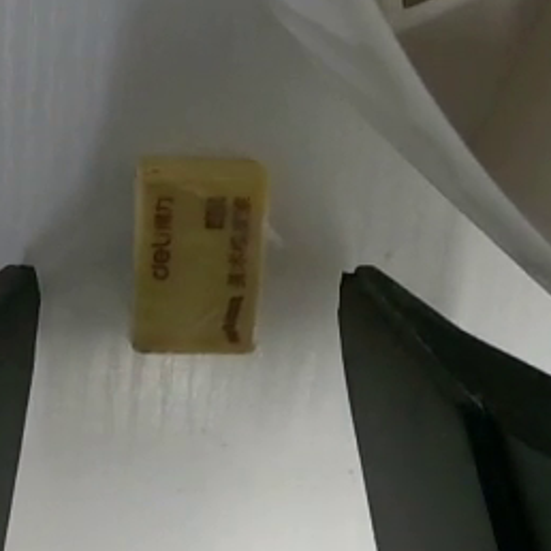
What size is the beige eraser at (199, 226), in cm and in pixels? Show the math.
Physical span ≈ 3.3 cm
Edge pixels: (196, 352), (202, 156)
Apparent span = √((202 − 196)² + (352 − 156)²) = 196 px
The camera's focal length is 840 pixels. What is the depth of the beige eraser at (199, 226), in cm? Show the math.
Distance = focal length × physical span ÷ apparent span = 840 × 3.3 ÷ 196 = 14.1 cm
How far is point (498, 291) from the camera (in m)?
0.159
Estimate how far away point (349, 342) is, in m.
0.139
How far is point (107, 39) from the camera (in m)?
0.141
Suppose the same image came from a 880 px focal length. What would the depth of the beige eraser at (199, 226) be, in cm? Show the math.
Distance = focal length × physical span ÷ apparent span = 880 × 3.3 ÷ 196 = 14.8 cm
